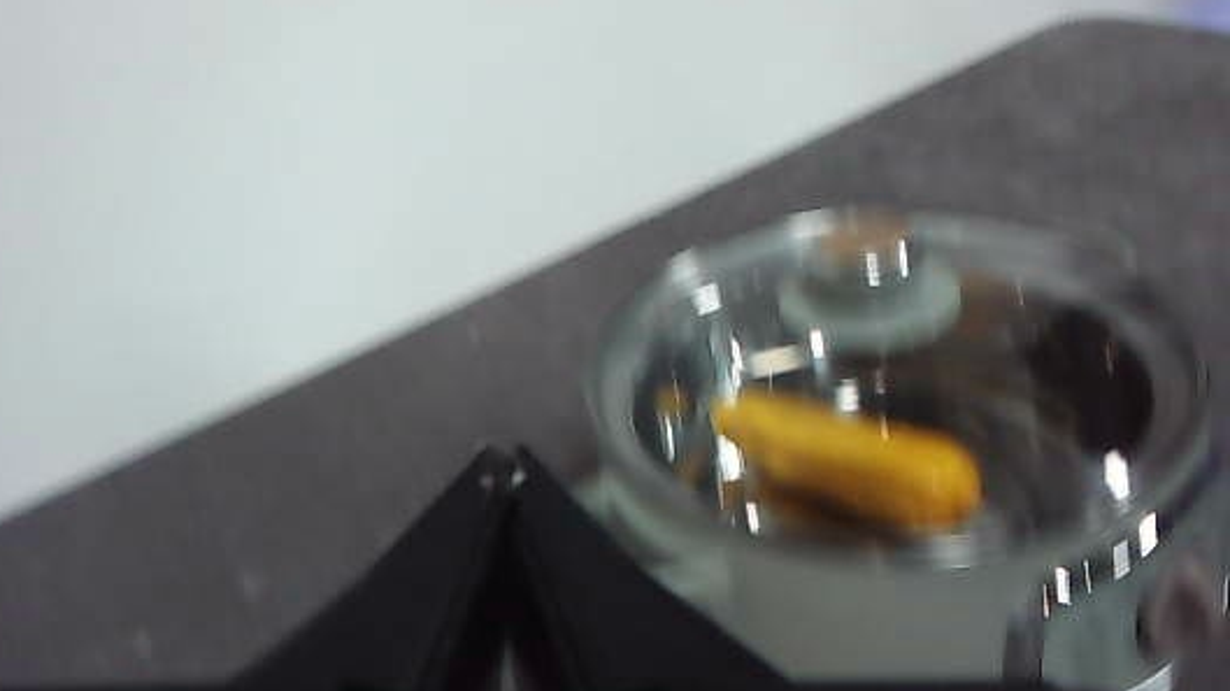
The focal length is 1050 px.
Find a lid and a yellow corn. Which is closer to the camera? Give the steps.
Lid: pixel (1010, 389), depth ≈ 51.8 cm
Yellow corn: pixel (896, 475), depth ≈ 45.2 cm
Depths: 45.2 < 51.8
Answer: yellow corn
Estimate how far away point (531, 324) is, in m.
0.810
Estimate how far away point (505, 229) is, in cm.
86.9
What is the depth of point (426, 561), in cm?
9.8
